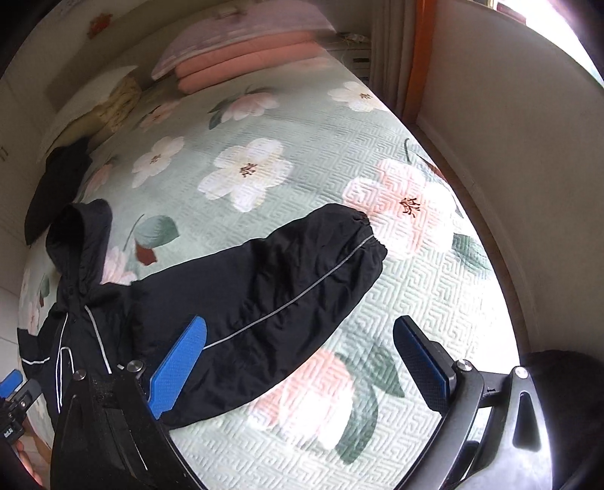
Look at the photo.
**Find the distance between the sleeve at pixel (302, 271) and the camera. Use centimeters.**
Somewhere near 28.0 centimeters.

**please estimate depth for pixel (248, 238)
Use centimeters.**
About 35.8 centimeters from the camera.

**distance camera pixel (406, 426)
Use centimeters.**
About 21.2 centimeters.

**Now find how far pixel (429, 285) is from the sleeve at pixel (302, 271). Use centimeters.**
~18.1 centimeters

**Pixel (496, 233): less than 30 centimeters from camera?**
Nope

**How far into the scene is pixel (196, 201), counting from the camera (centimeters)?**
Roughly 41.1 centimeters from the viewpoint.

